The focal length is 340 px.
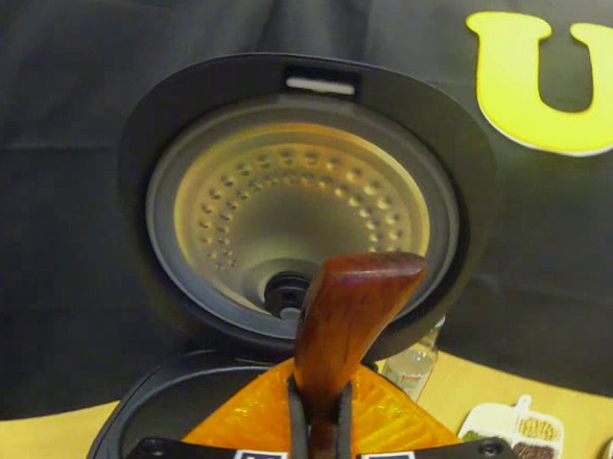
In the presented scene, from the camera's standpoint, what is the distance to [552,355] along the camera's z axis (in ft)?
1.624

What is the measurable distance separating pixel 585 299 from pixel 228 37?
3.544 feet

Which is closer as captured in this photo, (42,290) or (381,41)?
(42,290)

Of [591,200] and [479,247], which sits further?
[591,200]

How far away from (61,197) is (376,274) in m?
0.708

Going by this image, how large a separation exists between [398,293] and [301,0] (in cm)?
98.0

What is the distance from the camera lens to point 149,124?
0.148 meters

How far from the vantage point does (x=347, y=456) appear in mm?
71

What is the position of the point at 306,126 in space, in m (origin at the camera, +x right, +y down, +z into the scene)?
(0.000, -0.055, 0.152)

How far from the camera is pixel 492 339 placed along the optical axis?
0.568 m

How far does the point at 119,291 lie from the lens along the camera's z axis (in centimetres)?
68.3

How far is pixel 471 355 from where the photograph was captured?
1.940 feet

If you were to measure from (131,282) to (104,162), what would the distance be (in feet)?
1.036

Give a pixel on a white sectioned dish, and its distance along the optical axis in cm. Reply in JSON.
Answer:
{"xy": [520, 437], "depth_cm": 29.8}

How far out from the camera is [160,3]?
1.866 ft

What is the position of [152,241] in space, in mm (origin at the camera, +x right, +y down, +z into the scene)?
(-100, 9, 202)

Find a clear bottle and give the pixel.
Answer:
(415, 365)

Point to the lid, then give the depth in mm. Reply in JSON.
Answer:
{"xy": [301, 202], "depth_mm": 192}

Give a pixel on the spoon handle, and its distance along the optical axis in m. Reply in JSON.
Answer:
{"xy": [343, 328], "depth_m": 0.091}

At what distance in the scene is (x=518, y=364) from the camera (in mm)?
536

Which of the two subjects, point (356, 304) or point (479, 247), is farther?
point (479, 247)
